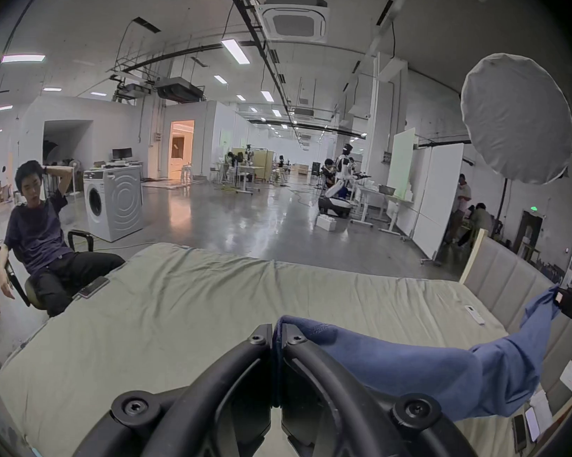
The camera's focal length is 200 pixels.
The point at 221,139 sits 6.51 meters from the camera.
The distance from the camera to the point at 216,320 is 0.56 meters.
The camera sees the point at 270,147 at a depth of 6.87 meters.
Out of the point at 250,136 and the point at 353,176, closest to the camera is the point at 353,176.
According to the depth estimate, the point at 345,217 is 4.07 meters from the camera.
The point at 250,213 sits 3.58 meters from the camera.
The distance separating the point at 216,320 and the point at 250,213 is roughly 3.10 meters.
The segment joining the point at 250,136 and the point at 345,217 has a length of 4.93 meters.
